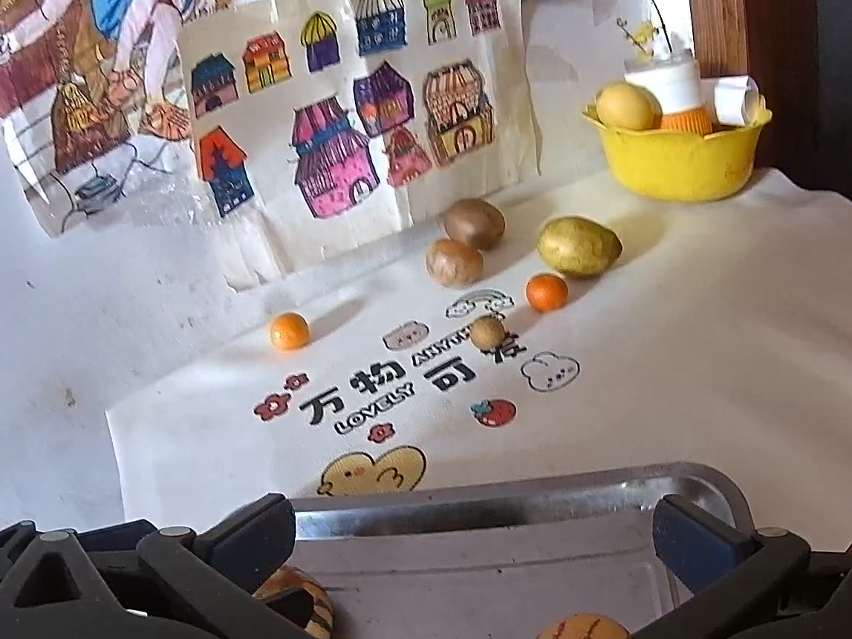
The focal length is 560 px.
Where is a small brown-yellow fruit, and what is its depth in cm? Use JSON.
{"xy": [452, 261], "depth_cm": 48.7}
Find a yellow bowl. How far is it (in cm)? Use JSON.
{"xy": [680, 167], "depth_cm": 51.1}
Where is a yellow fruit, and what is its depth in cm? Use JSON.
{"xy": [630, 106], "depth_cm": 49.1}
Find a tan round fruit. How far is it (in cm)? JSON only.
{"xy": [588, 633], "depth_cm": 19.7}
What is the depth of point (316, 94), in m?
0.451
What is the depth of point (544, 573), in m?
0.270
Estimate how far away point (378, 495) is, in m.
0.310
